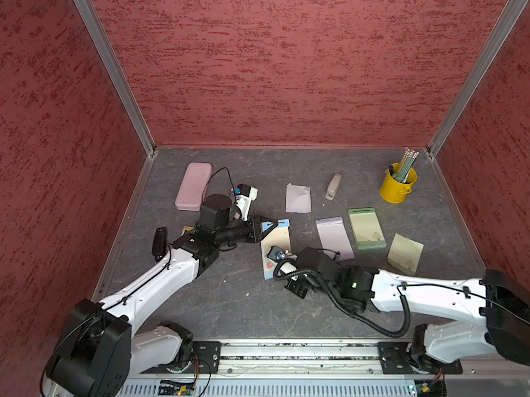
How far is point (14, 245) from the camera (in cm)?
62.6
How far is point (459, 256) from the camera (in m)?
0.94
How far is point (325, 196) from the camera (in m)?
1.08
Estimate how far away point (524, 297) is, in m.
0.46
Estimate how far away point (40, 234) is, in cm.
69.6
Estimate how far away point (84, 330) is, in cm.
44.7
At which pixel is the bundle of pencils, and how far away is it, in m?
(409, 156), 0.979 m
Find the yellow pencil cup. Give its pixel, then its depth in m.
(393, 191), 1.018 m
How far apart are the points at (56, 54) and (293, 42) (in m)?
0.63
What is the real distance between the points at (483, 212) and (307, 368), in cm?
73.9
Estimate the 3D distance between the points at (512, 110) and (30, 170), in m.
1.26
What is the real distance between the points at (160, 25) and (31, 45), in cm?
33.2
